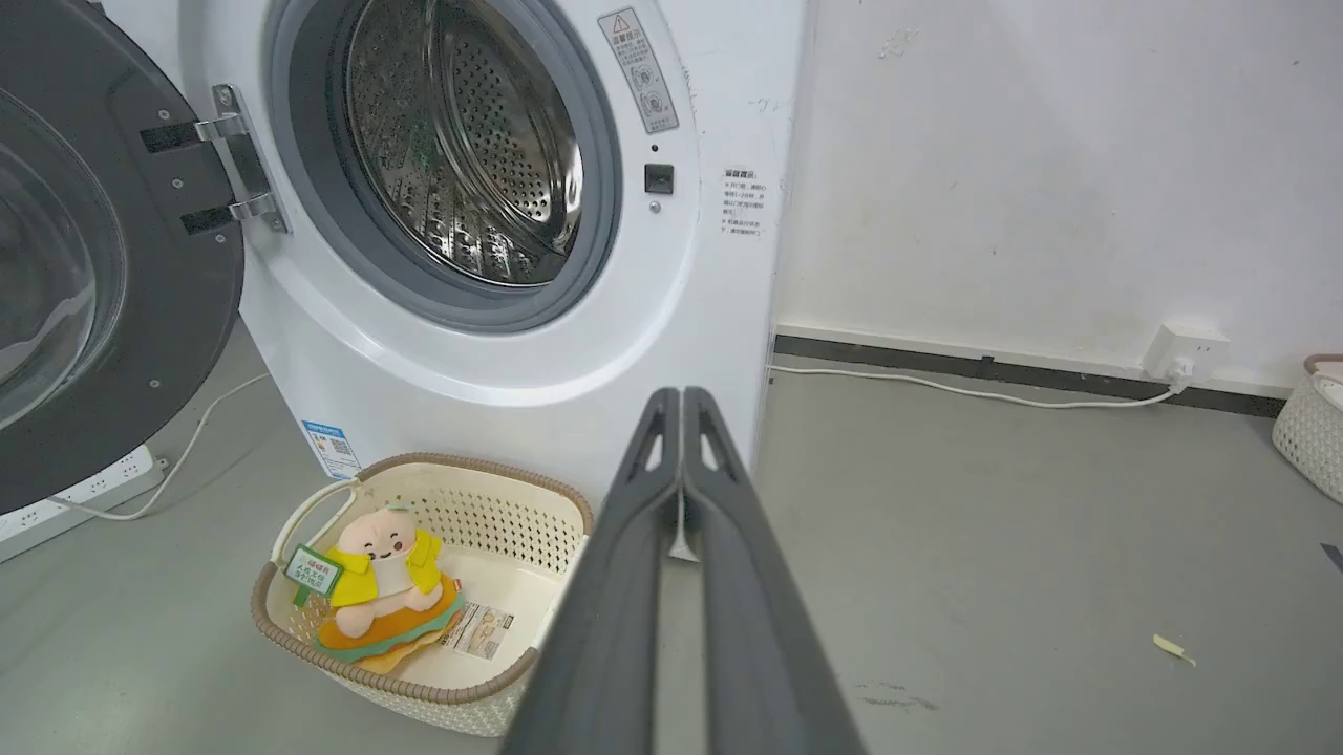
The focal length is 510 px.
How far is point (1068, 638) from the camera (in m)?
0.57
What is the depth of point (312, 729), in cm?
50.8
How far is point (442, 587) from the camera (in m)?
0.56
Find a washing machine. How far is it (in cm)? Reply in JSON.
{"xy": [273, 124], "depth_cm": 45.9}
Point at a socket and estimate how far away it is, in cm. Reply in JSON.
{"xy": [1181, 342], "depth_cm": 80.2}
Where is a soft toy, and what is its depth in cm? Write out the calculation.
Position in the image: (393, 596)
Edges: (336, 584), (460, 597)
Apparent span = sqrt((460 - 336)^2 + (597 - 584)^2) = 125 px
Real span: about 12.6 cm
Depth = focal length * real span / apparent span = 510 * 12.6 / 125 = 51.4 cm
